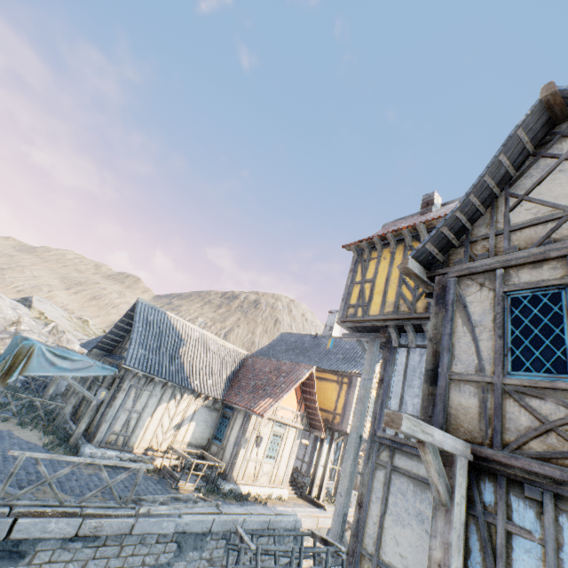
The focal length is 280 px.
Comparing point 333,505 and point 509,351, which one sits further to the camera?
point 333,505

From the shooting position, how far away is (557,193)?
4.59 m

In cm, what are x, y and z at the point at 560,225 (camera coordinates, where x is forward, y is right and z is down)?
(431, 419, -88)

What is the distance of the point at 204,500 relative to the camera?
1030 cm

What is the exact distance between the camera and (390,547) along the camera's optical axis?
598 centimetres

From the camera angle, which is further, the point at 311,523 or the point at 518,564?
the point at 311,523

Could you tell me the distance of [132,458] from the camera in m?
11.4

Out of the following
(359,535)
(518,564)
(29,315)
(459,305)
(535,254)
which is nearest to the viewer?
(518,564)

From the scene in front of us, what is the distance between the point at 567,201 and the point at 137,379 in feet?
46.0

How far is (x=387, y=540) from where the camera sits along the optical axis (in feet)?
19.9

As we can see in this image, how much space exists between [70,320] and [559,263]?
132 feet

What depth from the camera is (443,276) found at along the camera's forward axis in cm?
553

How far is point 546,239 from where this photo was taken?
4.39 m

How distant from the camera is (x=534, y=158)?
16.9ft

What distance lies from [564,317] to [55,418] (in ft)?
61.0

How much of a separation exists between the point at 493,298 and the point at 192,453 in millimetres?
14266

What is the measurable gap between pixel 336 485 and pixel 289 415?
6.91 metres

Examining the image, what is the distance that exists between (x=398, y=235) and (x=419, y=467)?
641 cm

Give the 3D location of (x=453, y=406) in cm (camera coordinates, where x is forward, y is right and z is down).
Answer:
(427, 256, 185)

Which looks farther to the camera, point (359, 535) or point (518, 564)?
point (359, 535)

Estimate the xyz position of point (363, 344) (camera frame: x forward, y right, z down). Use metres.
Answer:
(9.42, 2.64, 2.02)

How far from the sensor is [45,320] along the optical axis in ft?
96.2

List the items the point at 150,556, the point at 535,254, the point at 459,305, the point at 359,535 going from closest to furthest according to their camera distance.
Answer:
the point at 535,254 < the point at 459,305 < the point at 359,535 < the point at 150,556
